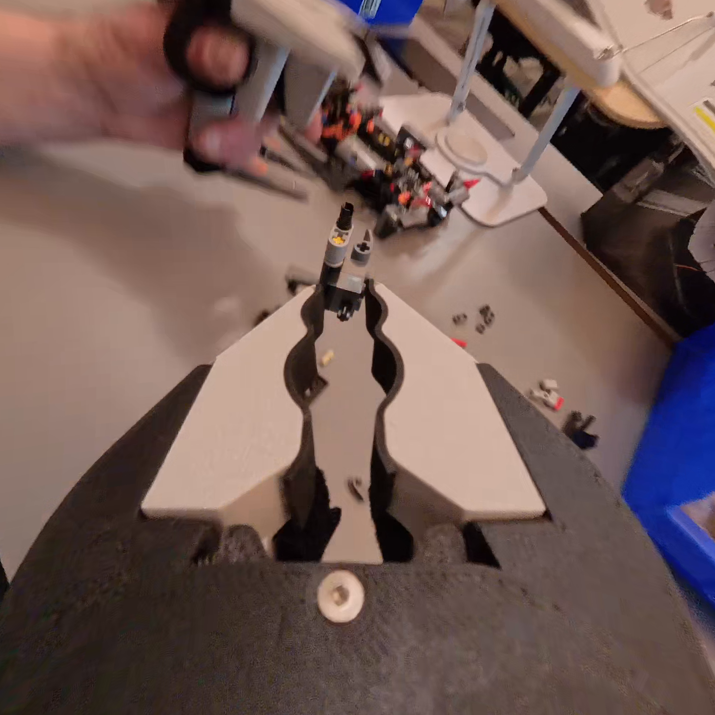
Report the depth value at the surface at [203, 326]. 26.9 centimeters, roughly.
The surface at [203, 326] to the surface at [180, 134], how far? I get 13.0 centimeters.
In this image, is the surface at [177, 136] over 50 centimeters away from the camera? No.
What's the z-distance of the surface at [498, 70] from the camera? Estimated at 210.0 centimeters.
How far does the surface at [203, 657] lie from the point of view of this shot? 4.7 centimeters or so.
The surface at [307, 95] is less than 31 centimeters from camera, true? Yes.
